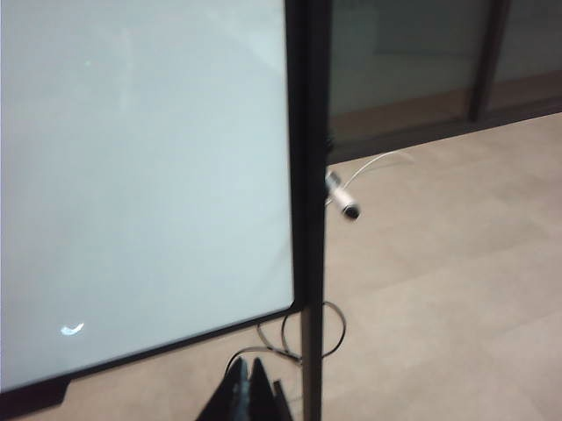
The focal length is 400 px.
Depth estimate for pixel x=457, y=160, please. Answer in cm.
That's 227.7 centimetres.
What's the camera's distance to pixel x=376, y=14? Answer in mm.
Its depth is about 1847 millimetres.
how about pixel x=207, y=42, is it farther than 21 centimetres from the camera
yes
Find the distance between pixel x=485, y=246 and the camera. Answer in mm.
1664 millimetres, roughly.
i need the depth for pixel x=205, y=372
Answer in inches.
I'd estimate 48.4 inches.
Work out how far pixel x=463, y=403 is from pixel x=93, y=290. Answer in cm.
Estimated: 108.0 centimetres.
